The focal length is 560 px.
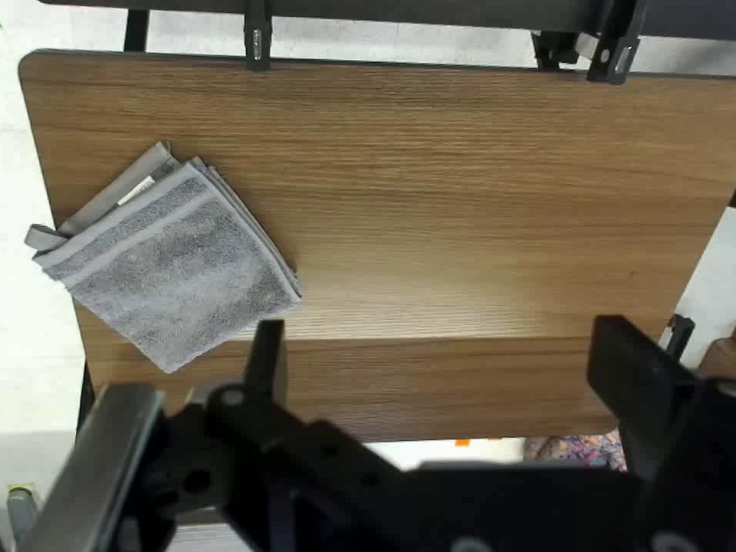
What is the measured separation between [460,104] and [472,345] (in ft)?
0.879

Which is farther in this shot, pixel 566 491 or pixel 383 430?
pixel 383 430

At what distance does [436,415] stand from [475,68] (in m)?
0.400

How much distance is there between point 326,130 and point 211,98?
94mm

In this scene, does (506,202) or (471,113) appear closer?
(471,113)

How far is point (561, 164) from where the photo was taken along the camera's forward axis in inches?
19.94

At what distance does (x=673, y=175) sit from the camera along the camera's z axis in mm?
526

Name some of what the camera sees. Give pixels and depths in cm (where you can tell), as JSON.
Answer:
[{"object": "grey towel", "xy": [183, 268], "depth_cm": 50.2}, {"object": "black clamp", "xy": [257, 34], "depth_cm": 40.1}, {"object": "bright patterned bag", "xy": [583, 449]}, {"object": "white tag", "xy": [137, 190], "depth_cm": 47.2}, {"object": "counter", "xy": [468, 198], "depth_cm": 51.4}]

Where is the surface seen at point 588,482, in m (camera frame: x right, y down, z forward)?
(0.036, 0.034, 0.093)

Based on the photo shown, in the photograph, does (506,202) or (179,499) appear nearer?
(179,499)

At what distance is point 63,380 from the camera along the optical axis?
1423 millimetres

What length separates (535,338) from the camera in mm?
622

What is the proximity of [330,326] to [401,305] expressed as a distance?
0.251 feet

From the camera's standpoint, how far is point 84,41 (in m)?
1.003

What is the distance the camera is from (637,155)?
1.671 feet

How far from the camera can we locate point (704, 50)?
3.739ft

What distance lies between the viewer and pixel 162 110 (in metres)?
0.437

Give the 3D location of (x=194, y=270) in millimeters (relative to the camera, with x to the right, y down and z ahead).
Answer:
(-157, -5, 503)
